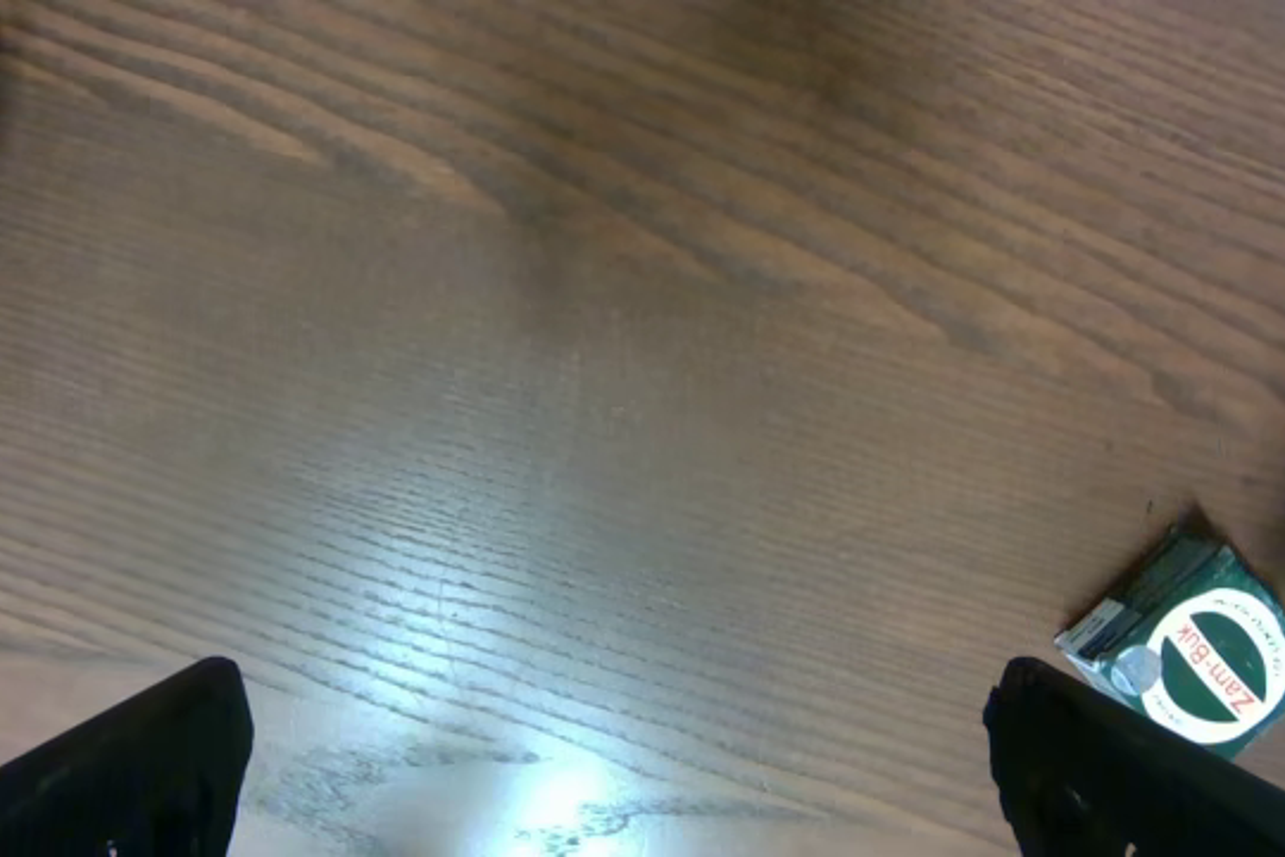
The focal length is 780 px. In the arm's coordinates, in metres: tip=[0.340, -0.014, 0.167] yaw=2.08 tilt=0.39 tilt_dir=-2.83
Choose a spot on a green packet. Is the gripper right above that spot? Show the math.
Green packet: pixel (1191, 646)
Going straight down, the gripper lands at: (567, 492)
Error right in the image ≈ 0.217 m
Error up in the image ≈ -0.051 m
Image right, in the arm's axes = (cos(yaw), sin(yaw)) = (cos(2.08), sin(2.08)) = (-0.487, 0.873)
Image up, in the arm's axes = (-sin(yaw), cos(yaw)) = (-0.873, -0.487)
Move = error right × image right + error up × image up = 0.217 × (-0.487, 0.873) + (-0.051) × (-0.873, -0.487) = (-0.061, 0.214) m
Target = tip + move = (0.340, -0.014) + (-0.061, 0.214) = (0.279, 0.200) m
Length of the move = √((-0.061)² + 0.214²) = 0.223 m
Lined up (within 0.02 m)? 0.223 ≥ 0.02, so no
